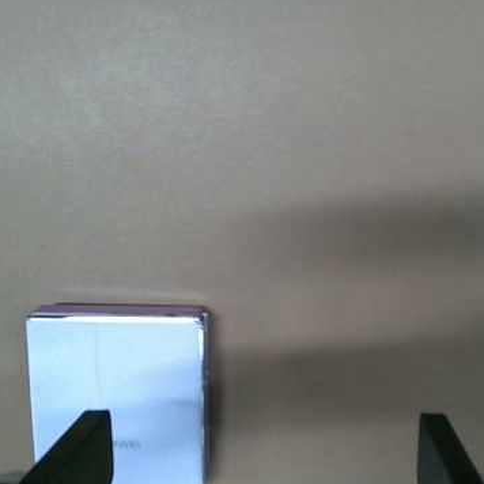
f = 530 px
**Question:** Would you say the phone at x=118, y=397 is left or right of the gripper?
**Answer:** The answer is left.

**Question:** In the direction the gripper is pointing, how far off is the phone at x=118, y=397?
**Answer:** About 0.062 m, forward only.

